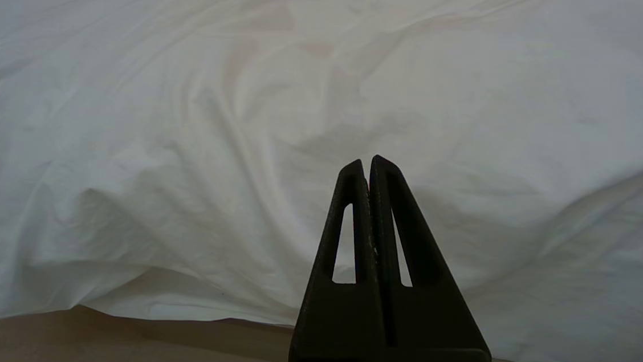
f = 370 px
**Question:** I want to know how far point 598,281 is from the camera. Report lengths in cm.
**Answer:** 33.6 centimetres

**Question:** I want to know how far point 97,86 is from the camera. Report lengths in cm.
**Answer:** 35.5 centimetres

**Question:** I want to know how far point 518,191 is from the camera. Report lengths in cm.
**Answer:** 24.2 centimetres

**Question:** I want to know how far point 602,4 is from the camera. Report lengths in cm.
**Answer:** 29.3 centimetres

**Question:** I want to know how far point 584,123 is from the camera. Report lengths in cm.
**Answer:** 24.9 centimetres

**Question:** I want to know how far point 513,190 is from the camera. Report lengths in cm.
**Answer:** 24.2 centimetres

